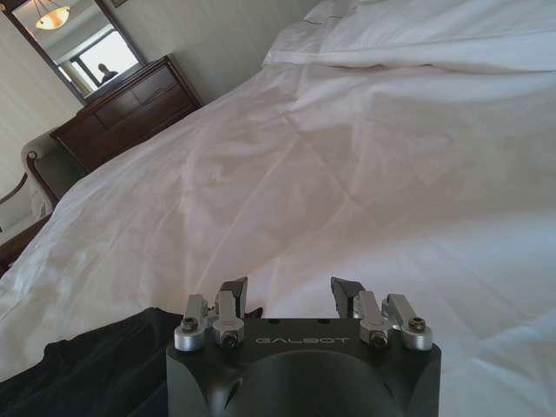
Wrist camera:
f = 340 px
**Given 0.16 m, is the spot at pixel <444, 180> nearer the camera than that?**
no

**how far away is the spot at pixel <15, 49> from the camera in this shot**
roughly 2.83 m

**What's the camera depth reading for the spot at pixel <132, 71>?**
roughly 3.04 m

